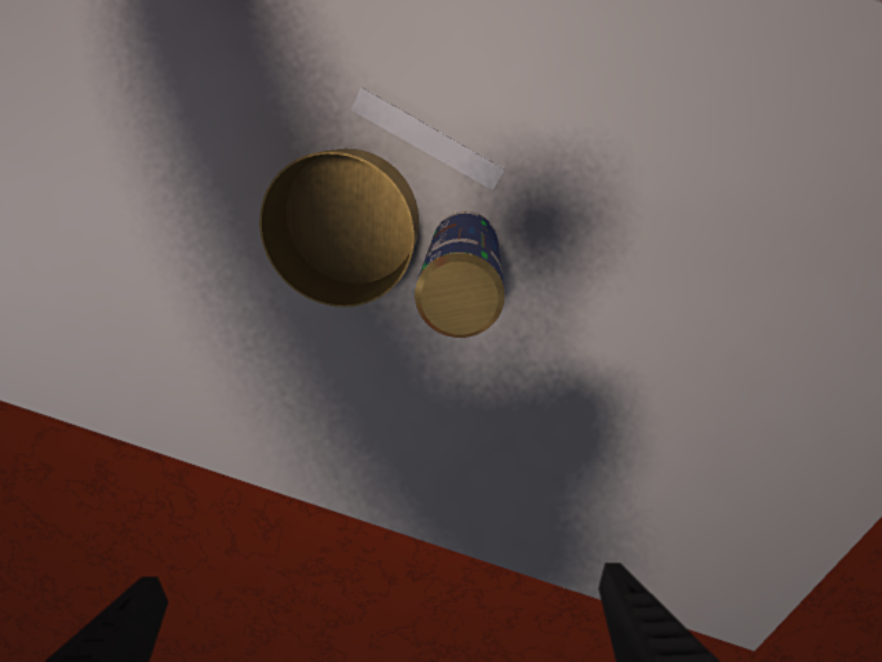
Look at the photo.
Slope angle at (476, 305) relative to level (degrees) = 0
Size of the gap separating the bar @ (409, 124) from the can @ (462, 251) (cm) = 2.1
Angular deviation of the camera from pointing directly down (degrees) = 24
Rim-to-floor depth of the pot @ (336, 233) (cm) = 4.7
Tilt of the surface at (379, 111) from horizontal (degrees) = 0
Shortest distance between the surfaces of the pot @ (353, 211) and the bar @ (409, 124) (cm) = 2.0
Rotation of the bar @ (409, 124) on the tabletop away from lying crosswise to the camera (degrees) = 28
